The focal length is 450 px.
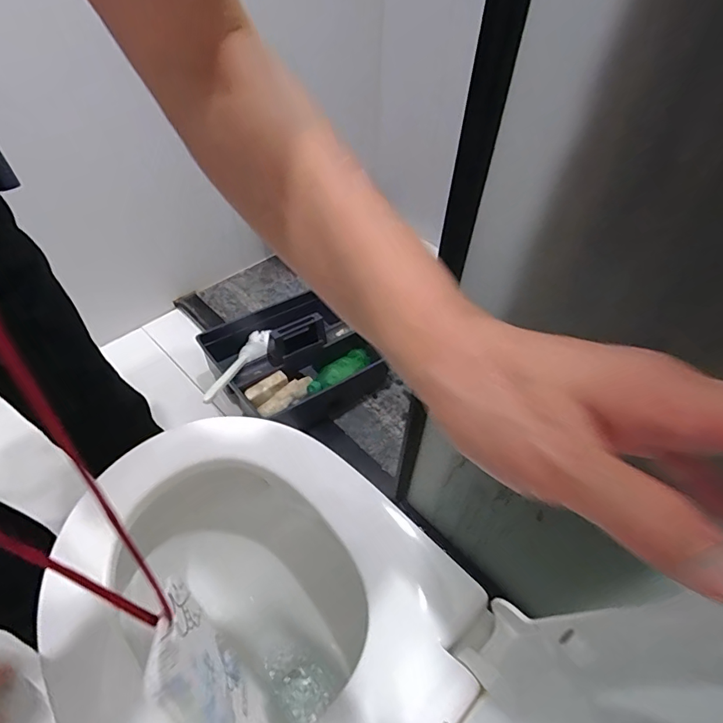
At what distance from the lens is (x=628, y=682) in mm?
264

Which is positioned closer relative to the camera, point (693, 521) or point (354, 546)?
point (693, 521)

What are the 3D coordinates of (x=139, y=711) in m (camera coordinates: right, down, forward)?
(-0.196, 0.309, 0.396)

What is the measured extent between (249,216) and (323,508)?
384 millimetres

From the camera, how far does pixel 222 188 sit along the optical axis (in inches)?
10.26

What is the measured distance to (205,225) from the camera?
1.437 meters

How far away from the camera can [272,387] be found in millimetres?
1018

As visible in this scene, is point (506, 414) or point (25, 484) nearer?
point (506, 414)

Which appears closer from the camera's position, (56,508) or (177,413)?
(56,508)

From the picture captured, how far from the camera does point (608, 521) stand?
0.129m

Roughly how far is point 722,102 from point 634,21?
0.286 ft

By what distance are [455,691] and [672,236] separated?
429mm

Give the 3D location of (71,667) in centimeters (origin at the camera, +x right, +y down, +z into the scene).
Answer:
(-27.1, 28.6, 41.8)

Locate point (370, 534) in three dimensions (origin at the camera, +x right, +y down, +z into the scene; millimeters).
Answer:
(11, 202, 523)

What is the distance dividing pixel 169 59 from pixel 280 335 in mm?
790

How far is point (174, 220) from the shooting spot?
1.419 m

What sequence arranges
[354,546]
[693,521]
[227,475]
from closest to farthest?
[693,521] → [354,546] → [227,475]

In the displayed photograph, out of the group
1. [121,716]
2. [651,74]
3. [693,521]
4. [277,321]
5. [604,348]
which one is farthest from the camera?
[277,321]

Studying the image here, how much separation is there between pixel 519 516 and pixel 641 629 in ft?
1.121

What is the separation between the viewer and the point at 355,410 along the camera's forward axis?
3.594ft

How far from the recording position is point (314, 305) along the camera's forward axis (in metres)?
1.158

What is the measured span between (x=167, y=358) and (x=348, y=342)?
20.02 inches

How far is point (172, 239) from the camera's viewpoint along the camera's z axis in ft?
4.666
